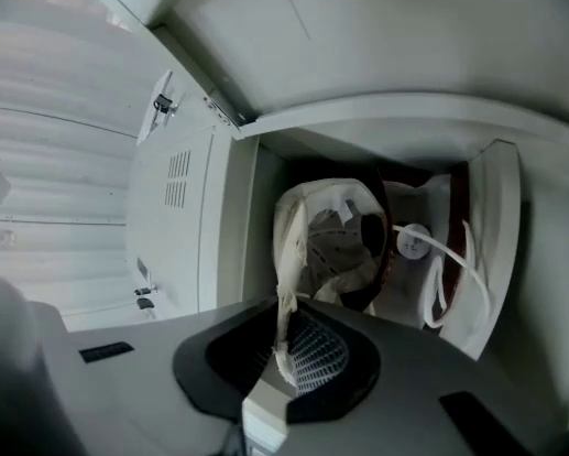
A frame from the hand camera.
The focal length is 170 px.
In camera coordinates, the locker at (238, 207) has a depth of 13.4 cm.
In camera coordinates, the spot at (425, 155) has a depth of 13.5 cm.
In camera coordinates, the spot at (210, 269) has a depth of 13.6 cm.
